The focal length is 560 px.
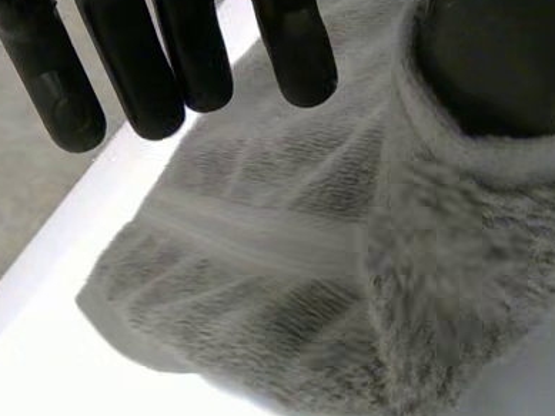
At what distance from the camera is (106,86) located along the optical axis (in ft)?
2.08

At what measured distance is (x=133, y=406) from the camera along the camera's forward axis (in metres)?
0.31

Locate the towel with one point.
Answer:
(268, 291)

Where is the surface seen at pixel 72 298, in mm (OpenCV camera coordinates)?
(-168, 74, 457)

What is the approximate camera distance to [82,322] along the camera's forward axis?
0.42m

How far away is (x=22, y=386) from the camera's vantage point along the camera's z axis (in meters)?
0.42

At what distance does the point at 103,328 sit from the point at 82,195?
0.26 meters

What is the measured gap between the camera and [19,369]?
450mm

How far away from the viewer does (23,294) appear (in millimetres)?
553

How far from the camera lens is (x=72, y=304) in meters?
0.45

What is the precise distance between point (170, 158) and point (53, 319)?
0.16 meters

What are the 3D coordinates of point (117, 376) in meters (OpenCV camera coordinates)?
(-0.095, 0.100, 0.337)

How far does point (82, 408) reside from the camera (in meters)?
0.34
